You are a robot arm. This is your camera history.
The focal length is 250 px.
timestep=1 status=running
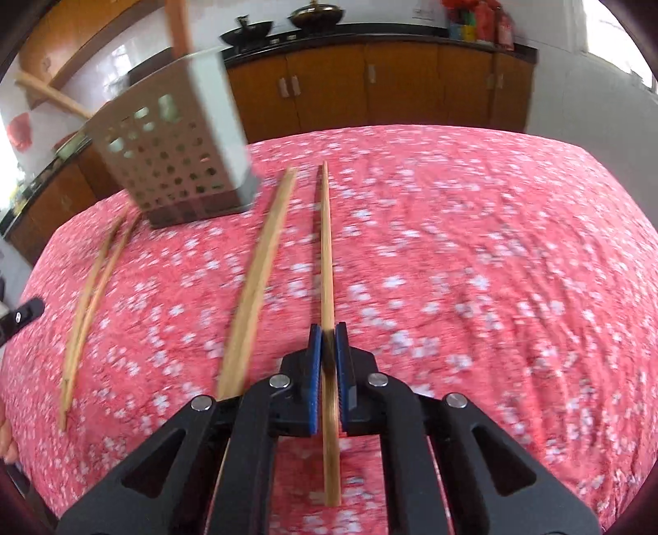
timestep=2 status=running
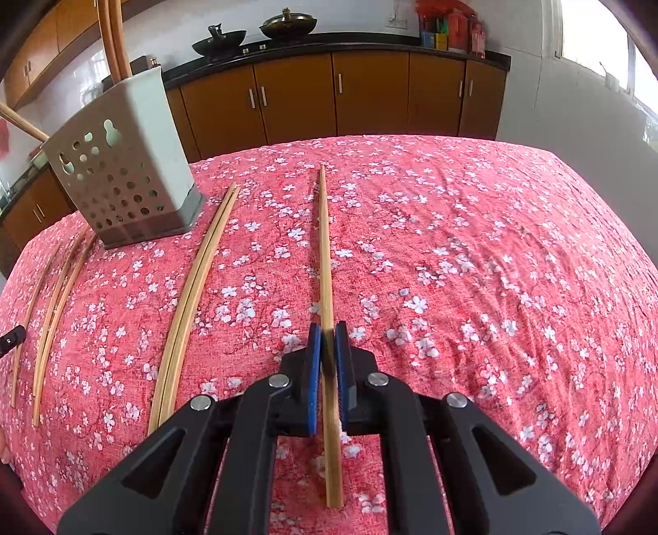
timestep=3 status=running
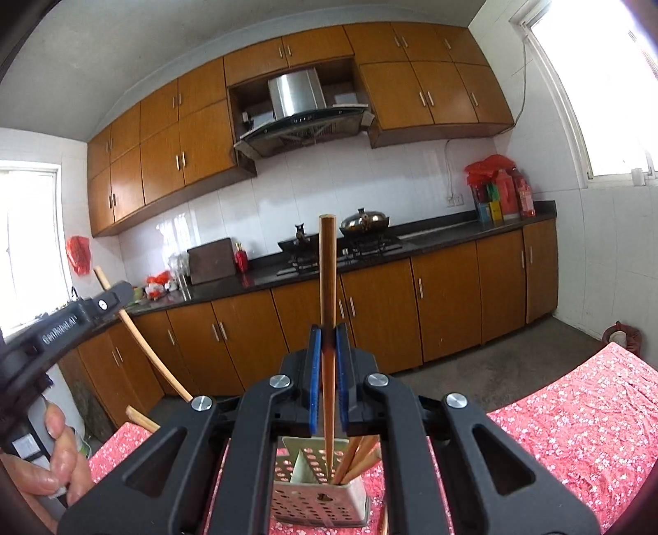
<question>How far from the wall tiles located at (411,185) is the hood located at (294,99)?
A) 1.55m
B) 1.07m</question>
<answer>B</answer>
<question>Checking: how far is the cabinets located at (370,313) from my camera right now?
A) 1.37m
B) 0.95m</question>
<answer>A</answer>
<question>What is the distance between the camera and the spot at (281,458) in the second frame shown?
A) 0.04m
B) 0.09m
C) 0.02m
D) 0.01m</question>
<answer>B</answer>
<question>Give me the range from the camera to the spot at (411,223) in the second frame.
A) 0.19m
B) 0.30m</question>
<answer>A</answer>
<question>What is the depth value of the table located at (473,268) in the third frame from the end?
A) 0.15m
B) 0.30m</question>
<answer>A</answer>
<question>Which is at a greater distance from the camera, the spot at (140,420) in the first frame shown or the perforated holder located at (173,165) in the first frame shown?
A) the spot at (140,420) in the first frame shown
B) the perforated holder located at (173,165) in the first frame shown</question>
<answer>B</answer>
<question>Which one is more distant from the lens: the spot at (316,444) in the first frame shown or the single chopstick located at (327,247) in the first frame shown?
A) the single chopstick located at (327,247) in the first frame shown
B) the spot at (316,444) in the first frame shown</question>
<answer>A</answer>
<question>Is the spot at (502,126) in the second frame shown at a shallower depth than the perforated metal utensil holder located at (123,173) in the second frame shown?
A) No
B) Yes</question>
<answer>A</answer>
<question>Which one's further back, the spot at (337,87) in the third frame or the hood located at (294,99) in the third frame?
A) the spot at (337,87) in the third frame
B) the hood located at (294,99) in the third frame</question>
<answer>A</answer>
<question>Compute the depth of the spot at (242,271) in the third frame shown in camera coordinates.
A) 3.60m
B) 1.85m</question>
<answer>B</answer>
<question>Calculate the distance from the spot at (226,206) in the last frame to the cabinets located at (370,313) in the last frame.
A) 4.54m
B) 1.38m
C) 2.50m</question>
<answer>B</answer>
